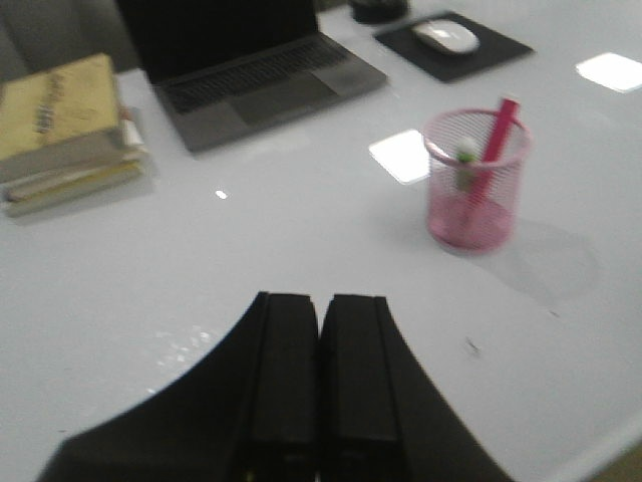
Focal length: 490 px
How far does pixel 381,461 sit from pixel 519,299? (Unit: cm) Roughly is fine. 37 cm
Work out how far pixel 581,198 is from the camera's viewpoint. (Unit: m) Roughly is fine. 0.49 m
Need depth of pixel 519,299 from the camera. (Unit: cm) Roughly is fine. 41 cm
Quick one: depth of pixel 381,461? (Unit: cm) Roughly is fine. 7 cm
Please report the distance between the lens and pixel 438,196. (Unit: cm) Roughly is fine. 44 cm
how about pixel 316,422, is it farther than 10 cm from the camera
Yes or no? no
